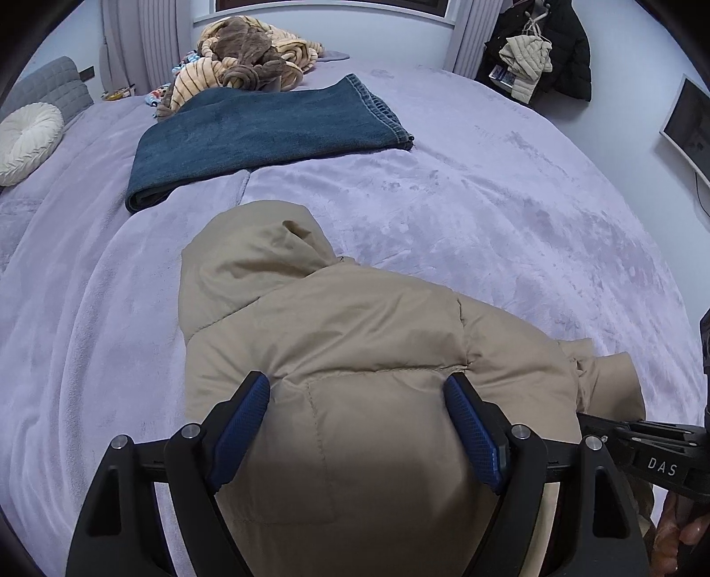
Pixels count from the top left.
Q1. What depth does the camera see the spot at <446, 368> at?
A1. 11.5 centimetres

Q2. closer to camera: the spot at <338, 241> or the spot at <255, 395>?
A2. the spot at <255, 395>

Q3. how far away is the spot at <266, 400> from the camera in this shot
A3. 10.1 centimetres

